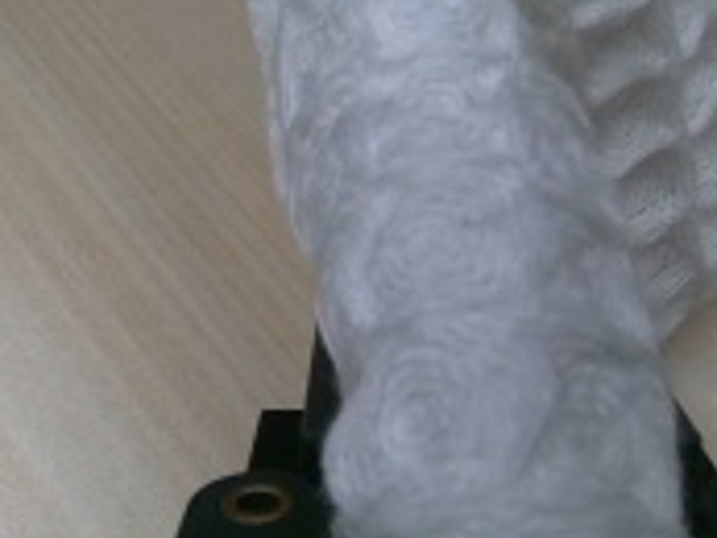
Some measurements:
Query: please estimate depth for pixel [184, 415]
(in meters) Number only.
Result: 0.131
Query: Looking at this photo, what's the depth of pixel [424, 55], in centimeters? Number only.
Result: 8.0
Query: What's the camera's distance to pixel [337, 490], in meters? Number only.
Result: 0.072
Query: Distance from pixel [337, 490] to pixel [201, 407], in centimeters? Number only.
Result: 6.4
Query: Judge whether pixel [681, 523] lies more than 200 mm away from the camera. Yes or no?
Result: no
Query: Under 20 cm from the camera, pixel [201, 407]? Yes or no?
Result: yes
